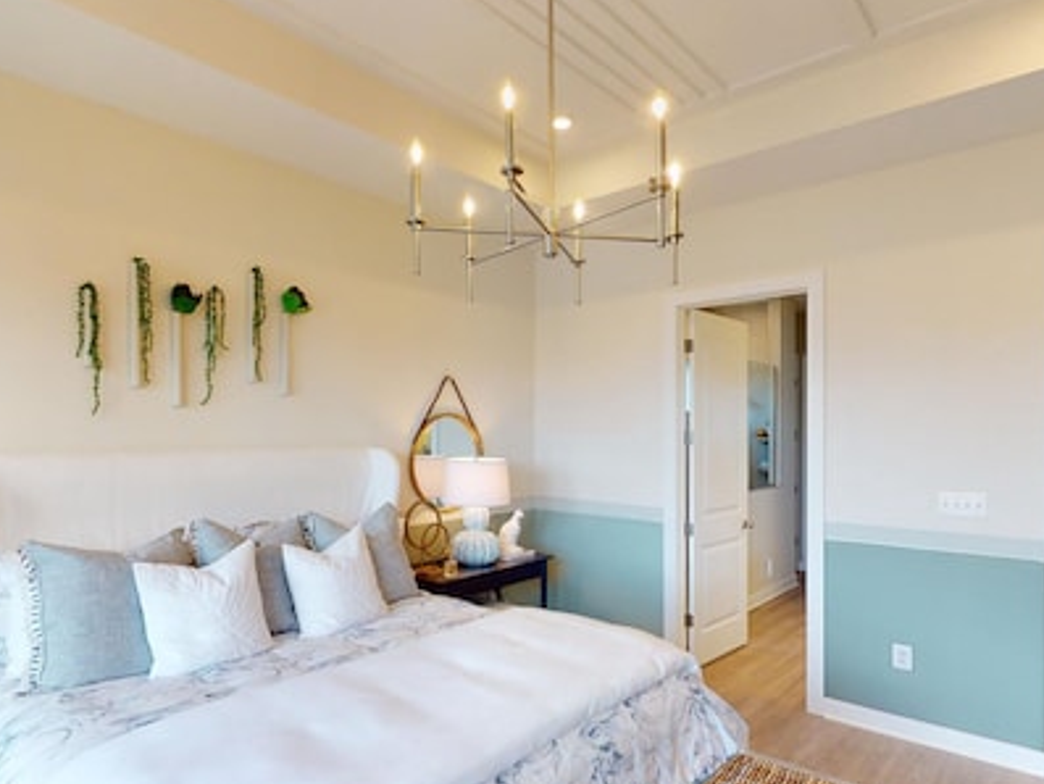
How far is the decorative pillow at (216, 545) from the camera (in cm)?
263.3
